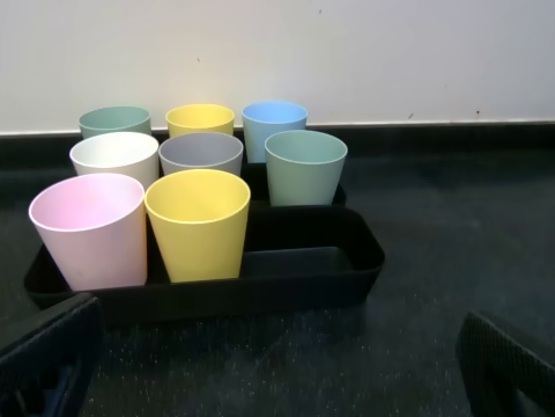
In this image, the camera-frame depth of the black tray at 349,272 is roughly 282 millimetres.
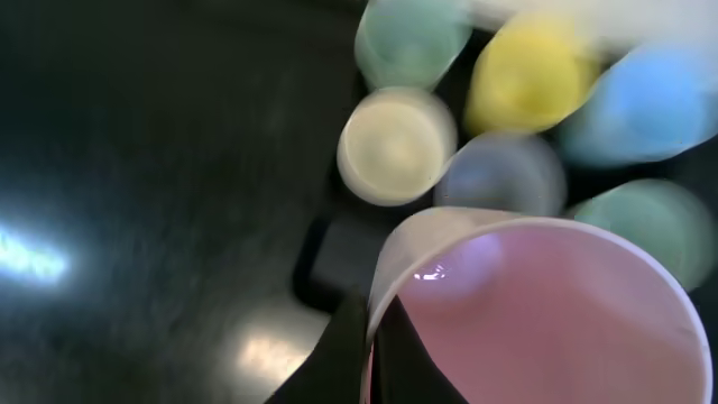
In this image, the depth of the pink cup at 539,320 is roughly 127 millimetres.
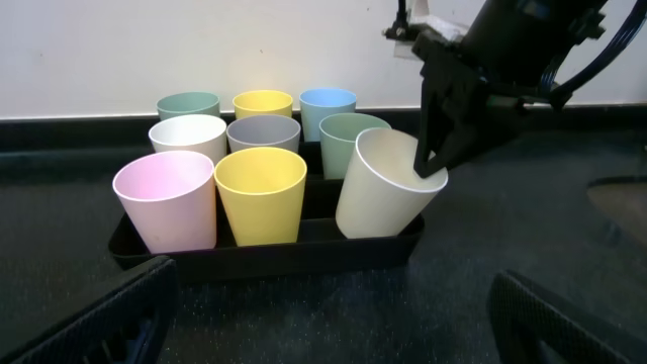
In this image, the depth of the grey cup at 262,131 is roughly 383 millimetres.
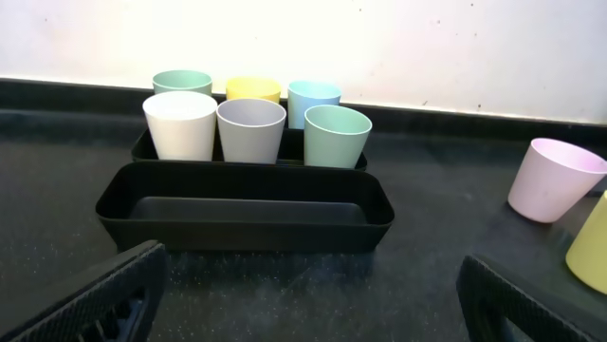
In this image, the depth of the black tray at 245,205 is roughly 340 millimetres.
